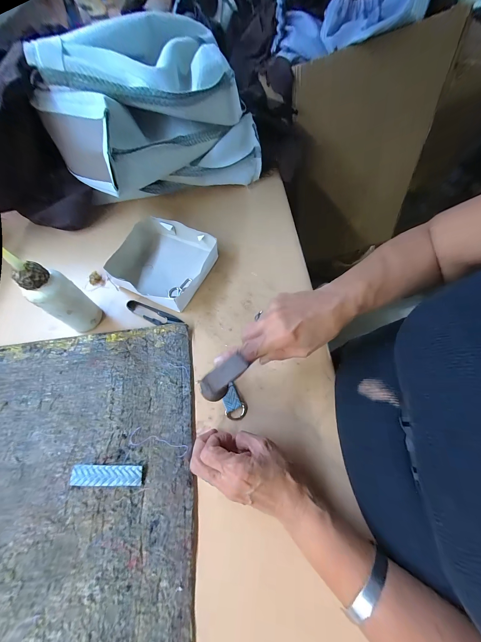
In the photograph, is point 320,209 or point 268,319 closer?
point 268,319

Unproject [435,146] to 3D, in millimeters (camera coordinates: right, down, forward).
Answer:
(947, -847, 1082)

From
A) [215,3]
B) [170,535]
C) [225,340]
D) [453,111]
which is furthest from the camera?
[453,111]

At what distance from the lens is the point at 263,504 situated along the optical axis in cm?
22.1

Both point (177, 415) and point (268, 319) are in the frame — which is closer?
point (268, 319)

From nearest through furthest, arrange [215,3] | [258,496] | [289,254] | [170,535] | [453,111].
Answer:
[258,496] → [170,535] → [289,254] → [215,3] → [453,111]

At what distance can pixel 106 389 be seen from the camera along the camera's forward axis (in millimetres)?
304

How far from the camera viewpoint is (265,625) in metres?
0.238

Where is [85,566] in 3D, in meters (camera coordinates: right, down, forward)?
(-0.150, 0.237, 0.232)

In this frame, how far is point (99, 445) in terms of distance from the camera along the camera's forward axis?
276 mm

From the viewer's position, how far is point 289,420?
0.294 meters

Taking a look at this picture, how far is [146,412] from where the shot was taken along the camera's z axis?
0.293m

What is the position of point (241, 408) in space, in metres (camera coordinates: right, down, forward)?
(0.002, 0.110, 0.297)

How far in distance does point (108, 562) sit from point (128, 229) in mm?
475

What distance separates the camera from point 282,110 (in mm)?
524

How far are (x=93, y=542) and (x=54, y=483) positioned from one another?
75 mm

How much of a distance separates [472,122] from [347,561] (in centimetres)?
170.2

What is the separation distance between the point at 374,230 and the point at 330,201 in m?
0.271

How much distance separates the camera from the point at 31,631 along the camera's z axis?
8.45 inches

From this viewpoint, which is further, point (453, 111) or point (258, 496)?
point (453, 111)

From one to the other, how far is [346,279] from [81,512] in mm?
381

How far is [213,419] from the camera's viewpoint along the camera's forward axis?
0.295 meters

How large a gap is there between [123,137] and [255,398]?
404 mm
